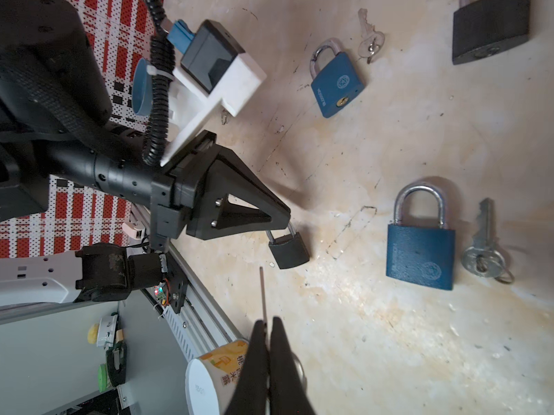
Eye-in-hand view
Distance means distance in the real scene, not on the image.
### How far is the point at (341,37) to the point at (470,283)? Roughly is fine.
approximately 20 centimetres

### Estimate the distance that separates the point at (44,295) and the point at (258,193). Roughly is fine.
approximately 36 centimetres

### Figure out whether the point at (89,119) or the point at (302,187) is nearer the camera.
the point at (89,119)

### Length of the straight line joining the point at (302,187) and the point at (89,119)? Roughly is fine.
approximately 18 centimetres

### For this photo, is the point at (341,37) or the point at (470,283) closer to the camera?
the point at (470,283)

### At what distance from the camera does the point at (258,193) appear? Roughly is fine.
approximately 19 centimetres

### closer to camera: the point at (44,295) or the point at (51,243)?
the point at (44,295)

